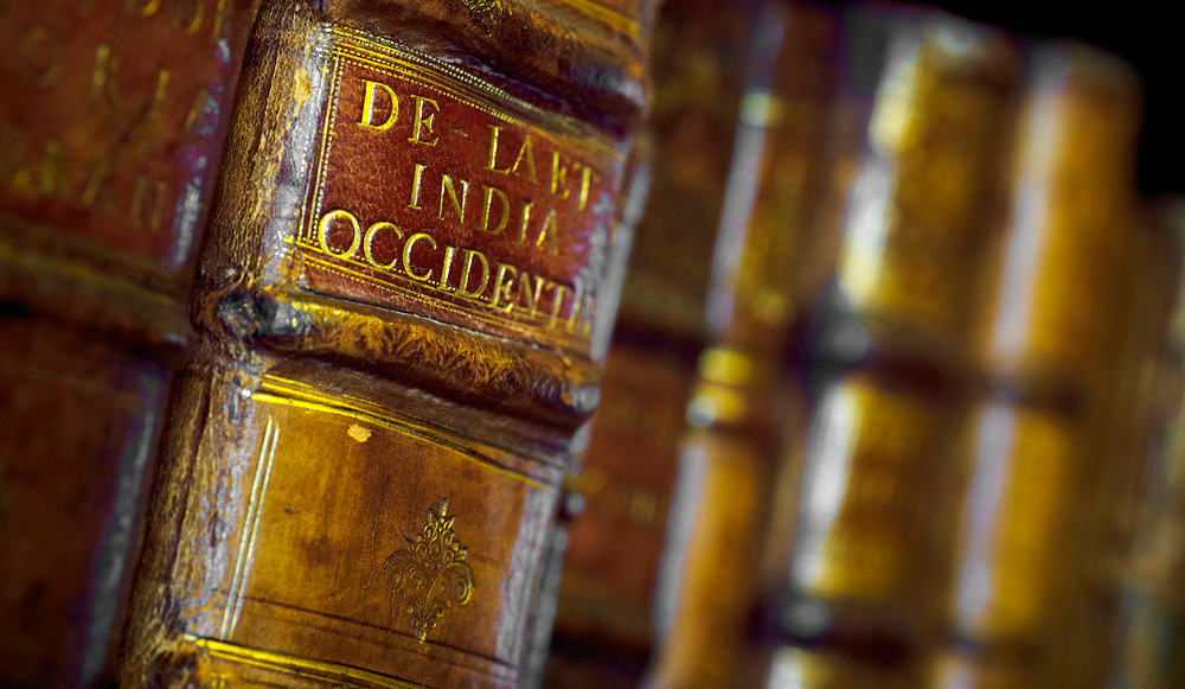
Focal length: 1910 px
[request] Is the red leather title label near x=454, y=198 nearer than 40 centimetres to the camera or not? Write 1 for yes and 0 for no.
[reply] 1
